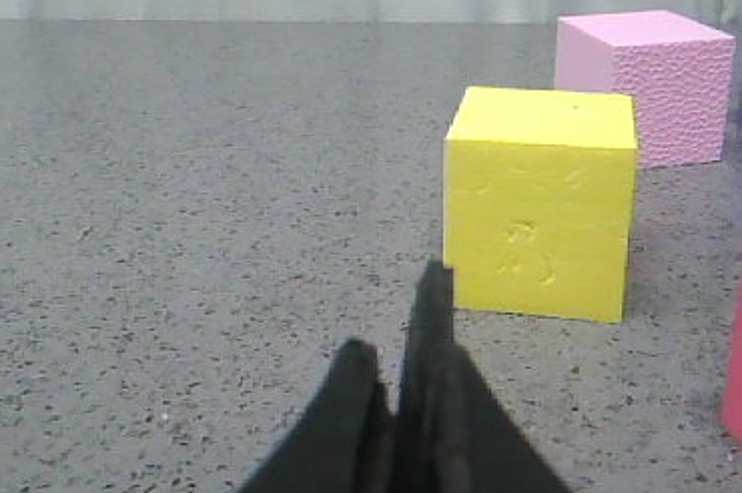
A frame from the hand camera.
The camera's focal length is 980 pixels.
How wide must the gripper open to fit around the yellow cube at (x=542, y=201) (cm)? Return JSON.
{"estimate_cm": 6.0}
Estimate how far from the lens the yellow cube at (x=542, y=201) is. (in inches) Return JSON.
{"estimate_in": 12.3}
